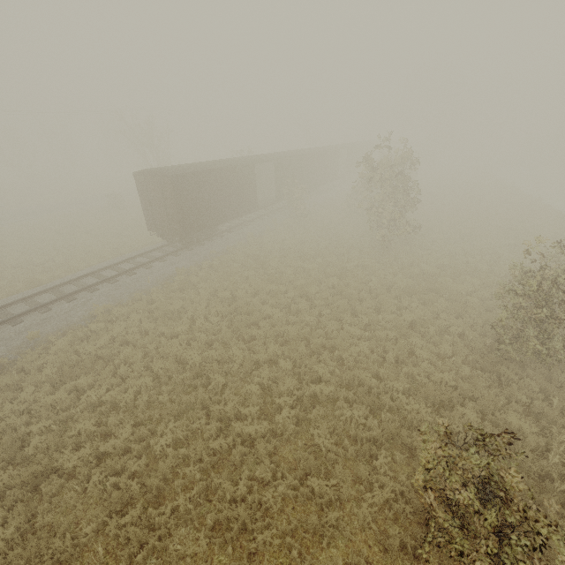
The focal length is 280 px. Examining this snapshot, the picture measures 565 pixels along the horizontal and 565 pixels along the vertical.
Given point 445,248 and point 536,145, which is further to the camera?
point 536,145

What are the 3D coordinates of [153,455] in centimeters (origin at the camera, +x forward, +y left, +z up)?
(738, 338, -453)

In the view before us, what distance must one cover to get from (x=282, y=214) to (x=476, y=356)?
802 inches

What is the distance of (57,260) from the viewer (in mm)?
18750

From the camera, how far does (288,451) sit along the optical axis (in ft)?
24.1

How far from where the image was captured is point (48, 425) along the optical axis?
7.82 m

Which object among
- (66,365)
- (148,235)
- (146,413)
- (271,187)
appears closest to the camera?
(146,413)

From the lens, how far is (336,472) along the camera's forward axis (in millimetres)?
6586

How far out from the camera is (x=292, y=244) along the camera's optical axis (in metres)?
19.2

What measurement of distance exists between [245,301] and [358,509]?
908cm

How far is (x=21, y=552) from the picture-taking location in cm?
533

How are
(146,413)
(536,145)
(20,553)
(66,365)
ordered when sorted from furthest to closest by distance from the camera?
(536,145)
(66,365)
(146,413)
(20,553)

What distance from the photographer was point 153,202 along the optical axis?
1747 centimetres

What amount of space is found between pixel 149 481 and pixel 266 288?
9262 mm

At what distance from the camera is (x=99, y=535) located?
5934 mm

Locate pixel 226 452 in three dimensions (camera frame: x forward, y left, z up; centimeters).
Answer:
(740, 147, -445)

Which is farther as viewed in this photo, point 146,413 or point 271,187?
point 271,187

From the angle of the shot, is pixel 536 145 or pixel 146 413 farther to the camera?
pixel 536 145

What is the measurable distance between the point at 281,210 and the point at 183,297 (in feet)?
52.9

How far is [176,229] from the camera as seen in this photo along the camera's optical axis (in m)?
17.4

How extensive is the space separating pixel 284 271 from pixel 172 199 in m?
7.74

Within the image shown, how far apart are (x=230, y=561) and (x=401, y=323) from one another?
8992mm

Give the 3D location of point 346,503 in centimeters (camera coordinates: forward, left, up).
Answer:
(630, -143, -493)
